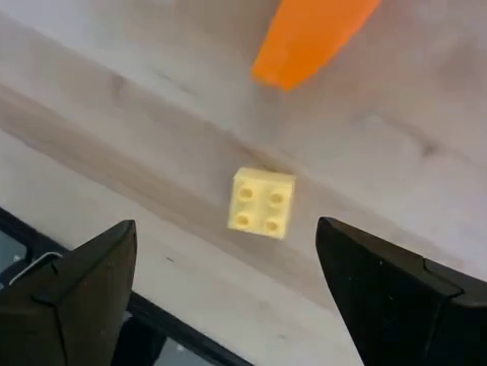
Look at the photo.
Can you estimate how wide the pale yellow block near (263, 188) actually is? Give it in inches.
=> ~1.3 in
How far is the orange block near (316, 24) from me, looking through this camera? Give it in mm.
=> ~138 mm
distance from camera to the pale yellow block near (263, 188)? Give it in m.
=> ~0.178 m
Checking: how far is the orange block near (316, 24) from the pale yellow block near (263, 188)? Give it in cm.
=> ~8.1 cm
